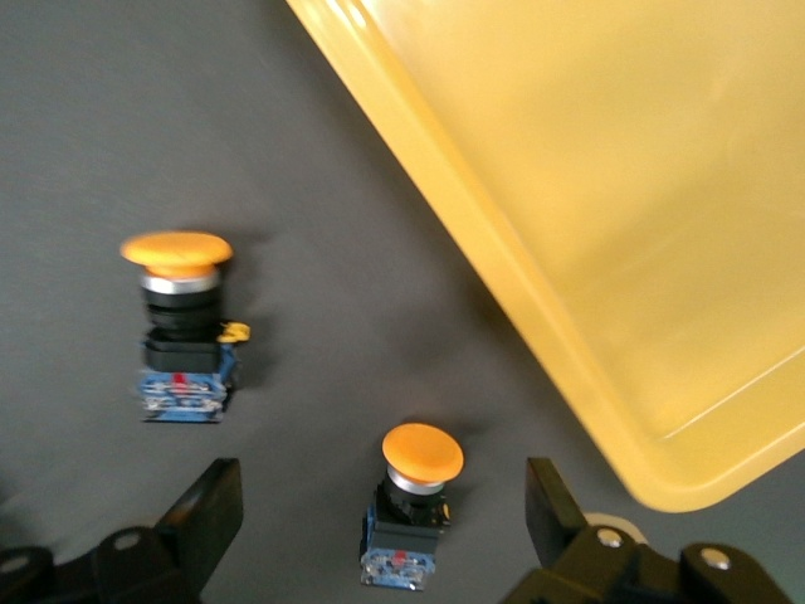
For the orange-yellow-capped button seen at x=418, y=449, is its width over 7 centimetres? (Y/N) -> N
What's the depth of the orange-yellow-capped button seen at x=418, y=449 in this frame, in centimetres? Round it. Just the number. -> 23
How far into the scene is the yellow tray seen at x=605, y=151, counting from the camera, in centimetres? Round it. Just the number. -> 21
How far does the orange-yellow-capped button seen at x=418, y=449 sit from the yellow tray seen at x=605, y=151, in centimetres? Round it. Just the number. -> 16
